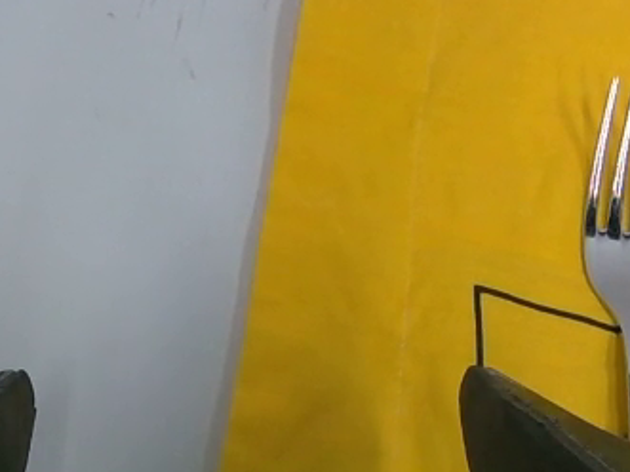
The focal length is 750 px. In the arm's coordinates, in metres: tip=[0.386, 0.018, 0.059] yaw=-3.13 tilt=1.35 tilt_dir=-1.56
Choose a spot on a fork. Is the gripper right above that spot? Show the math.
Fork: pixel (629, 265)
Where the gripper would land: (241, 445)
Offset right in the image ≈ 0.107 m
Offset up in the image ≈ 0.051 m
Image right, in the arm's axes = (cos(yaw), sin(yaw)) = (cos(-3.13), sin(-3.13)) = (-1.000, -0.012)
Image up, in the arm's axes = (-sin(yaw), cos(yaw)) = (0.012, -1.000)
Move = offset right × image right + offset up × image up = 0.107 × (-1.000, -0.012) + 0.051 × (0.012, -1.000) = (-0.106, -0.052) m
Target = tip + move = (0.386, 0.018) + (-0.106, -0.052) = (0.280, -0.034) m
Distance to move = √((-0.106)² + (-0.052)²) = 0.118 m
Lined up (within 0.02 m)? 0.118 ≥ 0.02, so no
